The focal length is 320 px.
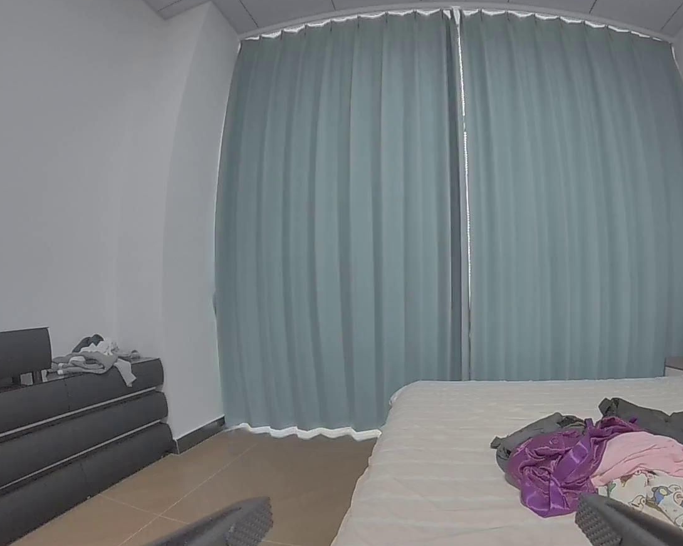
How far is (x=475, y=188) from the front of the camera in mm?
1771

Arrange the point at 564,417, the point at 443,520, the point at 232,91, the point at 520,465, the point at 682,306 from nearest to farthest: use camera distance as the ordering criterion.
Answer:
1. the point at 443,520
2. the point at 520,465
3. the point at 564,417
4. the point at 682,306
5. the point at 232,91

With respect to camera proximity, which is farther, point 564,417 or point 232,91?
point 232,91

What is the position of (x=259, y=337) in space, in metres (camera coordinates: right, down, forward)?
(-0.531, 0.394, 2.075)

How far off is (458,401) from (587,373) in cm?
105.4

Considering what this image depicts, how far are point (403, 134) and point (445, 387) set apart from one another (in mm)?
1495

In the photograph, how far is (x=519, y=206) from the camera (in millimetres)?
1694

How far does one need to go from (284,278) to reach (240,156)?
0.919 metres

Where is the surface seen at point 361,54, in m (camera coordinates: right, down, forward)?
(0.066, -1.515, 2.101)

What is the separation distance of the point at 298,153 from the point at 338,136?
27.0 centimetres

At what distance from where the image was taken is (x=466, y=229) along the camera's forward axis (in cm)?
174.5

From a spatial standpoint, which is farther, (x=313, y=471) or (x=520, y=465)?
(x=313, y=471)

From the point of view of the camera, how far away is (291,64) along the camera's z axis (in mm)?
2247

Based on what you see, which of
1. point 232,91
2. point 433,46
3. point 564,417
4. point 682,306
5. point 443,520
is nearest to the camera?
point 443,520

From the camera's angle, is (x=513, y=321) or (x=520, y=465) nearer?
(x=520, y=465)

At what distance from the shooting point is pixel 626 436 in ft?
1.358

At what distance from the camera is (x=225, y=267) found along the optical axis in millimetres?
2172

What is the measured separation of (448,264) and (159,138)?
1.874 m

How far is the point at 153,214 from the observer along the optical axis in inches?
71.71

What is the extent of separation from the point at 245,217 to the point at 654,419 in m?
2.278

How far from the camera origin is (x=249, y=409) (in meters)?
2.057

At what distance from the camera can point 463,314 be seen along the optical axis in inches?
66.57

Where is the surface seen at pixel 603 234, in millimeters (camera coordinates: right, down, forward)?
(1504, -302, 1530)
